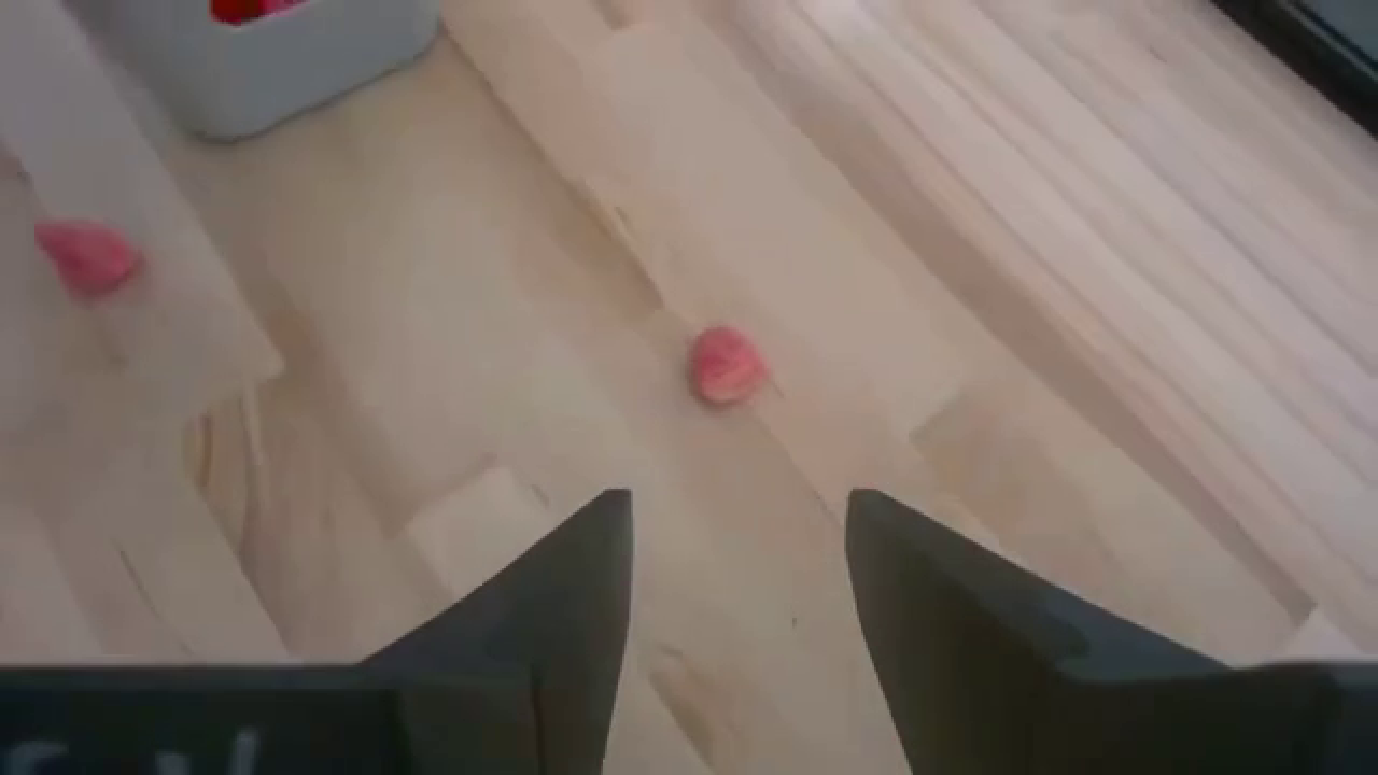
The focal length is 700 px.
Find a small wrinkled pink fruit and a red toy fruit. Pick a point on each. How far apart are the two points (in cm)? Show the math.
Small wrinkled pink fruit: pixel (89, 248), depth ~ 26.4 cm
Red toy fruit: pixel (728, 375), depth ~ 26.9 cm
Gap in the image plane ~ 25.0 cm
Depth gap = 26.9 - 26.4 = 0.5 cm
Total distance = sqrt(gap in the image plane**2 + depth gap**2) = sqrt(25.0**2 + 0.5**2) = 25.0 cm
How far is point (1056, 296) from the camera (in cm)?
32.1
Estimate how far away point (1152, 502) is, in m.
0.288
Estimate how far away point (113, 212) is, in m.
0.284
